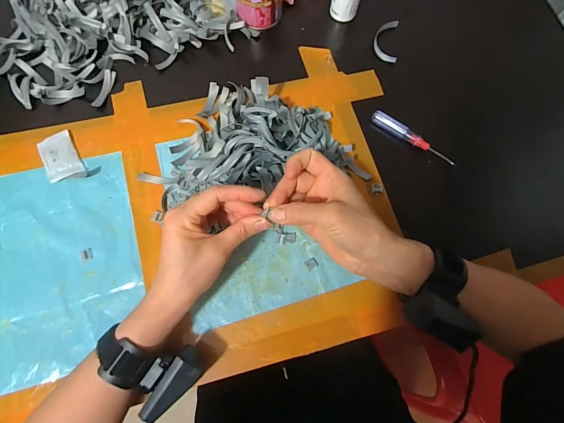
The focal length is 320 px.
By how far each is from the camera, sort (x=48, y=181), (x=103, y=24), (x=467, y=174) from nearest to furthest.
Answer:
(x=48, y=181), (x=103, y=24), (x=467, y=174)

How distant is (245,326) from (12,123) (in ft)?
1.30

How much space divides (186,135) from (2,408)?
0.35 metres

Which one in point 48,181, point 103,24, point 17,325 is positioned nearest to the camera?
point 17,325

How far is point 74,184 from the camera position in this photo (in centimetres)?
39.0

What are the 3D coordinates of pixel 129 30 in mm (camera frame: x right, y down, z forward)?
(-207, -244, 436)

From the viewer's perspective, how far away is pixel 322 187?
0.32 meters

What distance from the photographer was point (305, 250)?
379mm

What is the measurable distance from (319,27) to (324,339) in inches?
17.54

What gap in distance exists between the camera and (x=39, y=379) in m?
0.33

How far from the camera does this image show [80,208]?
0.39 meters

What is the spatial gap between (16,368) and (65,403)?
106mm

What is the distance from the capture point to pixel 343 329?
354mm

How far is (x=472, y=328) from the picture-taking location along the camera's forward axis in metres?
0.28

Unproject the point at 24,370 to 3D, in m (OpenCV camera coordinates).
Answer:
(-0.264, 0.164, 0.329)

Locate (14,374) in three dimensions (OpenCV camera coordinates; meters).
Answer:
(-0.274, 0.168, 0.328)

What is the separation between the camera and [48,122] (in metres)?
0.42

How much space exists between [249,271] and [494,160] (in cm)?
47.2

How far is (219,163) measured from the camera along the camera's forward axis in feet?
1.22

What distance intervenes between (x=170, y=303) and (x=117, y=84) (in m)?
0.32

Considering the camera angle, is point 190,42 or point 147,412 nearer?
point 147,412

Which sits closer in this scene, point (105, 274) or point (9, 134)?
point (105, 274)

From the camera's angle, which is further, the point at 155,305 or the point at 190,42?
the point at 190,42
